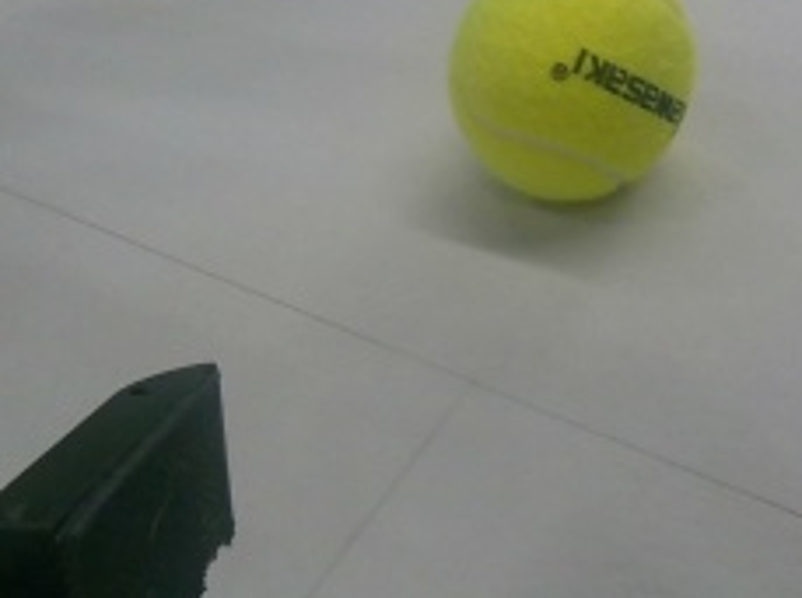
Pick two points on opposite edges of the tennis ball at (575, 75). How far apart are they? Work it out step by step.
Physical size ≈ 6.2 cm
Endpoints: (450, 75), (691, 75)
Size in the image = 691 - 450 = 241 px
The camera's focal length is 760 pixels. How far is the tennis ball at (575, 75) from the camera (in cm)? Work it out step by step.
Depth = focal length · physical size / size in the image = 760 · 6.2 / 241 = 19.6 cm
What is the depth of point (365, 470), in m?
0.17
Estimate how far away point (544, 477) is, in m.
0.17
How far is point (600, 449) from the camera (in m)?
0.17
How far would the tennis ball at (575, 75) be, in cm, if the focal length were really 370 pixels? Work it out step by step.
Depth = focal length · physical size / size in the image = 370 · 6.2 / 241 = 9.5 cm
